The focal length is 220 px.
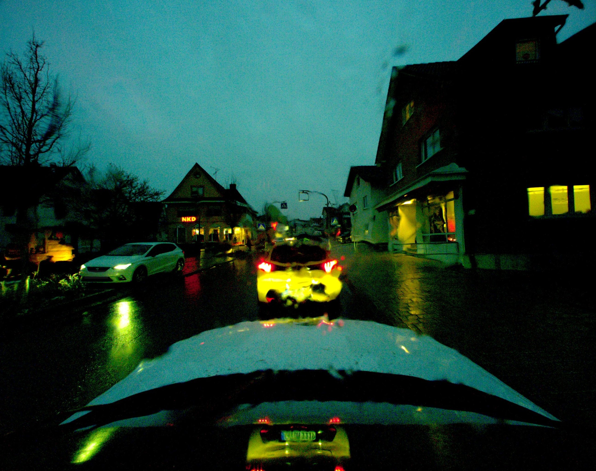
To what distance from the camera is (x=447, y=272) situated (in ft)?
24.1

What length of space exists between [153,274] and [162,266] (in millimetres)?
578

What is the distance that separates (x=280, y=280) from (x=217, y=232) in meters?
32.5

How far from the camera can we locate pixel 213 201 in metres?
34.1

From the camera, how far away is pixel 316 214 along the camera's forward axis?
22.2 meters

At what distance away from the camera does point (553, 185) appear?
326 inches

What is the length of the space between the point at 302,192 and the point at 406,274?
16327 millimetres

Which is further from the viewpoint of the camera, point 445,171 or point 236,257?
point 236,257

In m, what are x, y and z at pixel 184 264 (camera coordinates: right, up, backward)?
(-5.63, -1.45, -10.68)

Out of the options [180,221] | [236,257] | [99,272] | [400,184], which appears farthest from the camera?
[180,221]

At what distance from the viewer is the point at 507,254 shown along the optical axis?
8222 millimetres

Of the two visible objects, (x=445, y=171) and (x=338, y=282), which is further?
(x=445, y=171)

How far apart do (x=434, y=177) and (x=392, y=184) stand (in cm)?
779

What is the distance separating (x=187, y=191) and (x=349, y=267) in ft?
106

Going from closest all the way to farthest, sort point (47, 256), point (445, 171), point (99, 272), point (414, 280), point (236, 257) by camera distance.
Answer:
point (414, 280) < point (99, 272) < point (445, 171) < point (47, 256) < point (236, 257)

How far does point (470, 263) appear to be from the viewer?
8287mm

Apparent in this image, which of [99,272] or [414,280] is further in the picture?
[99,272]

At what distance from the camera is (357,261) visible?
1165 cm

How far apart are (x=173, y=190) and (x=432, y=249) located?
35.3 m

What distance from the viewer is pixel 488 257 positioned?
27.1 ft

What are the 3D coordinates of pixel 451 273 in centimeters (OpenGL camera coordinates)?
(482, -126, -718)

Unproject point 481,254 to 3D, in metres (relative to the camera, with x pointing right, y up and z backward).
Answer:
(6.66, -0.76, -8.29)

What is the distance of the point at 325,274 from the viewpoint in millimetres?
4454
